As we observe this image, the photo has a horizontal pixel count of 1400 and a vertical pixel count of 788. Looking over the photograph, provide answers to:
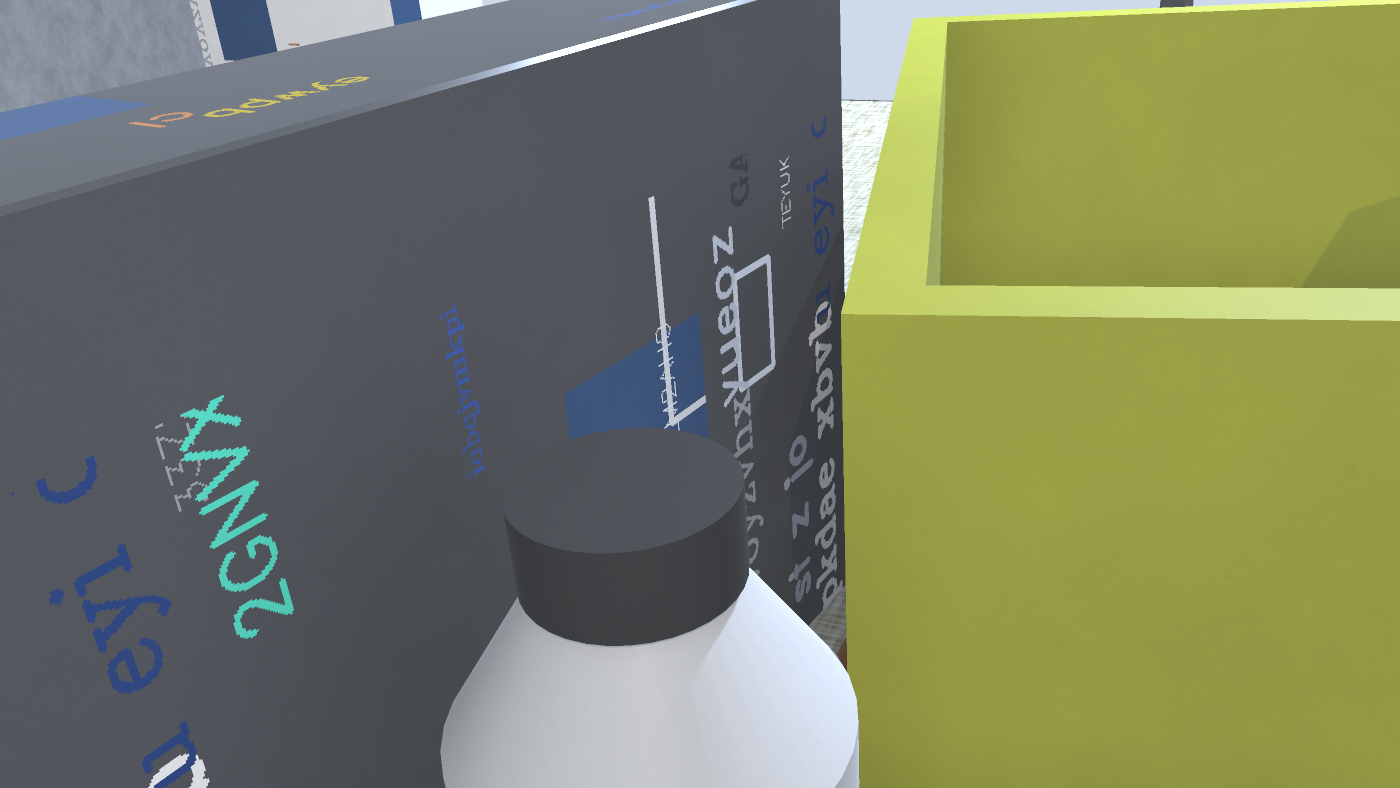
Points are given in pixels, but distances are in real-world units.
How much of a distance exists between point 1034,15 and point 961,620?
30.1 cm

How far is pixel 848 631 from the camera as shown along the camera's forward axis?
8.33 inches

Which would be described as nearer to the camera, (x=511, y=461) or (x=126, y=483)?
(x=126, y=483)

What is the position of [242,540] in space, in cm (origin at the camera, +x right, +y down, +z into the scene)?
(-6.0, 1.9, 15.1)

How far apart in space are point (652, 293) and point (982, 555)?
77mm

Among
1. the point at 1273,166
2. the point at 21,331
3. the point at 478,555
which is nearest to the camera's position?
the point at 21,331

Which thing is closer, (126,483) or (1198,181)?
(126,483)

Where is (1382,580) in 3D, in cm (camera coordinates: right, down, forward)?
(11.0, 3.0, 18.5)

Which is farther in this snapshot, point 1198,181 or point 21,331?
point 1198,181

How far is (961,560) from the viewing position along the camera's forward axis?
200 mm

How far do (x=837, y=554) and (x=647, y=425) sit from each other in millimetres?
106

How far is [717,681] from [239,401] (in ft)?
0.230

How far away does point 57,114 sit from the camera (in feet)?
0.538

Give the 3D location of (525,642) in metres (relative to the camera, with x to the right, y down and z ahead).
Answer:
(-0.022, 0.031, 0.142)

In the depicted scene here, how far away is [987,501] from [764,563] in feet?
0.300

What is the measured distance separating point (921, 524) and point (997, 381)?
0.099 feet

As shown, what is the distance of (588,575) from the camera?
0.130 m

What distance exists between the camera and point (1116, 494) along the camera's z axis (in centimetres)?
18.8

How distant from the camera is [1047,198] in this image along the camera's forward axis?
45.3cm

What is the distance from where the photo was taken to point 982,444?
18.9cm

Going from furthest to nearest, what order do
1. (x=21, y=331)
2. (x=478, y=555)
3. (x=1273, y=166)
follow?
(x=1273, y=166) → (x=478, y=555) → (x=21, y=331)

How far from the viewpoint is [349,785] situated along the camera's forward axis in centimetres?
17.6

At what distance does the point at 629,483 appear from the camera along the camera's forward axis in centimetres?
14.2
